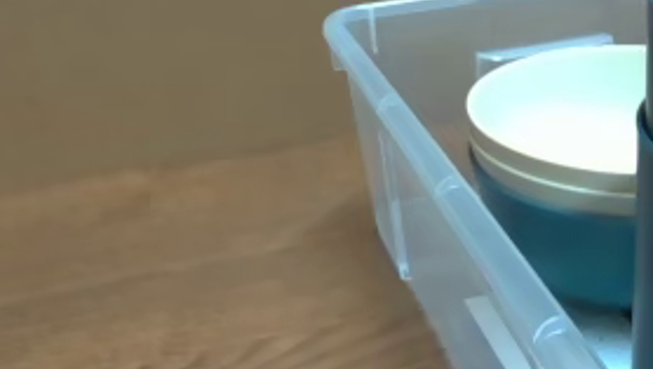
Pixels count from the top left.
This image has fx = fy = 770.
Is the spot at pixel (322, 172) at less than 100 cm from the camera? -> yes
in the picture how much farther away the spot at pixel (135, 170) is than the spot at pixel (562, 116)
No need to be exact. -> About 24 cm further away.
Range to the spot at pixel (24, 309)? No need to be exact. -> Around 46 cm.
